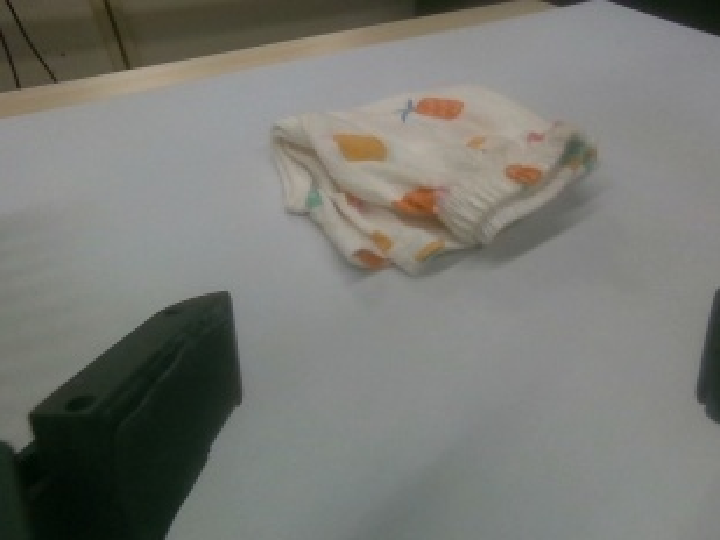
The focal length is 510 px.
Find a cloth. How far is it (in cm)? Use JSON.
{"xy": [415, 171], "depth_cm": 24.4}
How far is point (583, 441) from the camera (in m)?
0.168
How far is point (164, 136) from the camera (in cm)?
30.2
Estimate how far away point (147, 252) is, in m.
0.226
